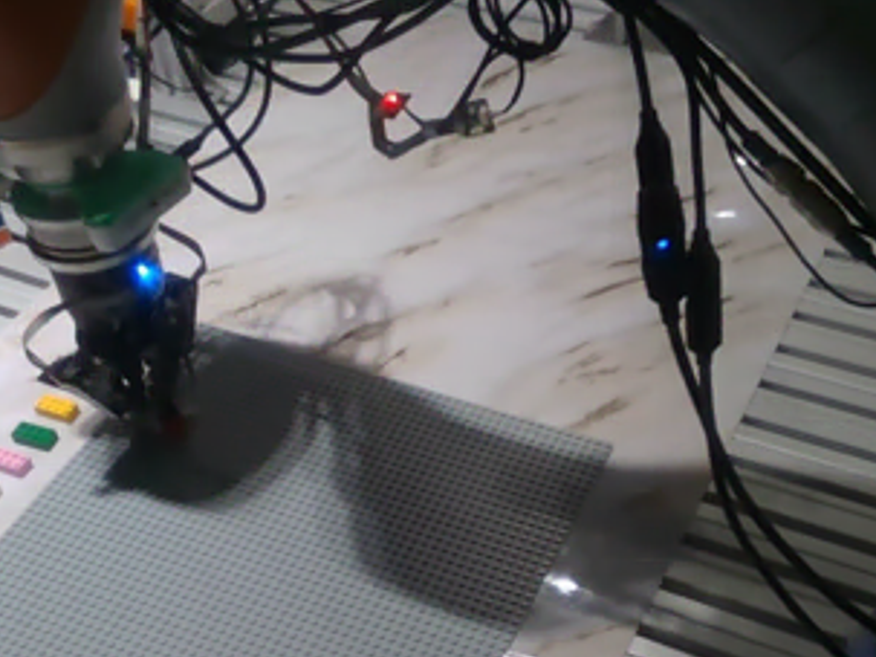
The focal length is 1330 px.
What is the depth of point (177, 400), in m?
1.029
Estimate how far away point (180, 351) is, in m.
1.010
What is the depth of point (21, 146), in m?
0.800
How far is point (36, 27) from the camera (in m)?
0.738
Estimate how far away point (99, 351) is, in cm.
93.7
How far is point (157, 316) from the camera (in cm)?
96.2
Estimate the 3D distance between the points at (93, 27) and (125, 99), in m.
0.065
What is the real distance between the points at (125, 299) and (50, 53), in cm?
19.3
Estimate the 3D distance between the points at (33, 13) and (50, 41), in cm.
2.1
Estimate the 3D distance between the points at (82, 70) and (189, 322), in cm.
25.7
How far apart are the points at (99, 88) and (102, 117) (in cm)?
1.9
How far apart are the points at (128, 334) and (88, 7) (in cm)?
25.0
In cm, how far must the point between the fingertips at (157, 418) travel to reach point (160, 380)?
3.3
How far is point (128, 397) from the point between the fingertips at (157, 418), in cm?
5.5
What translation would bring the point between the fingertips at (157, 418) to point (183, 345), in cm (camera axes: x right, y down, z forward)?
2.5, -5.3, -2.5
